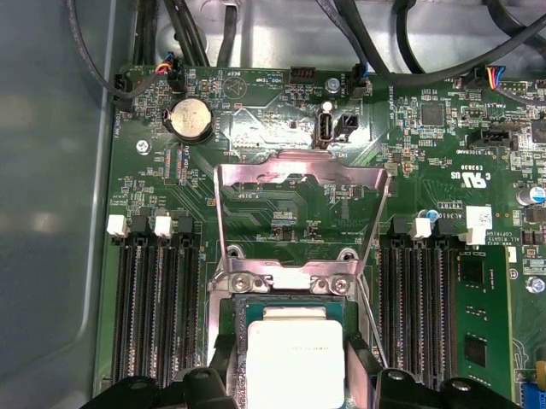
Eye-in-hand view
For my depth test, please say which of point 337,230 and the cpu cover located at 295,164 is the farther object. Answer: Point 337,230, by depth.
